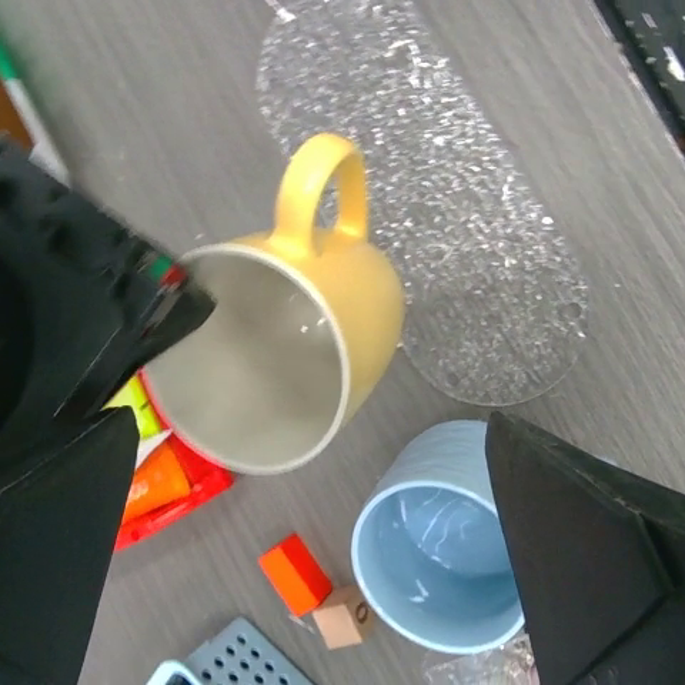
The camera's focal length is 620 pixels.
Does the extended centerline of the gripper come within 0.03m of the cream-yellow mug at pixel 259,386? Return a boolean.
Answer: False
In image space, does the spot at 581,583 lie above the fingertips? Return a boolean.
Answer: False.
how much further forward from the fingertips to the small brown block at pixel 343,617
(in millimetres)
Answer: 48mm forward.
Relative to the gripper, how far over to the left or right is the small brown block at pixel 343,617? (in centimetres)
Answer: From here, 2.0cm to the right.
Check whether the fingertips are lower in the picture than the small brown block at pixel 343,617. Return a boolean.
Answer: False.
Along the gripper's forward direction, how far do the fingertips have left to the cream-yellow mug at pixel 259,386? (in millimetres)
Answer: 65mm ahead.
